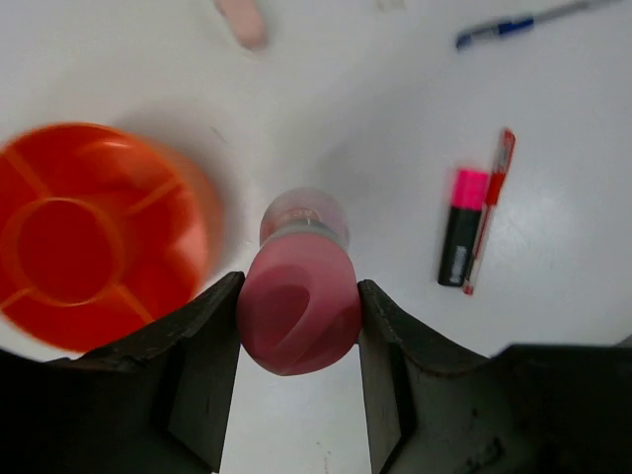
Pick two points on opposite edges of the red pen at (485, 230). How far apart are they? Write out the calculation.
True size: about 14.9 cm
Edge pixels: (469, 295), (510, 131)
Size in the image = sqrt((510 - 469)^2 + (295 - 131)^2) = 169 px
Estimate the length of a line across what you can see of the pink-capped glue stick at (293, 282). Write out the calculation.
True size: about 4.0 cm
Edge pixels: (241, 291), (354, 272)
Size in the image = sqrt((354 - 241)^2 + (291 - 272)^2) = 115 px
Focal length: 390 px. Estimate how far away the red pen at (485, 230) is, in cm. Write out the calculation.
Distance from the camera = focal length * true size / size in the image = 390 * 14.9 / 169 = 34.4 cm
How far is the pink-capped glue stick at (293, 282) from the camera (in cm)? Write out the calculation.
Distance from the camera = focal length * true size / size in the image = 390 * 4.0 / 115 = 13.6 cm
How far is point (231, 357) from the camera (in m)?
0.125
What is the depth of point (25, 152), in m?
0.237
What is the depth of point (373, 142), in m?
0.333
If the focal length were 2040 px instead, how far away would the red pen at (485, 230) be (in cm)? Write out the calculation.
Distance from the camera = focal length * true size / size in the image = 2040 * 14.9 / 169 = 179.9 cm
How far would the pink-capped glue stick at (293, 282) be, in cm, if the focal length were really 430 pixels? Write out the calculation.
Distance from the camera = focal length * true size / size in the image = 430 * 4.0 / 115 = 15.0 cm
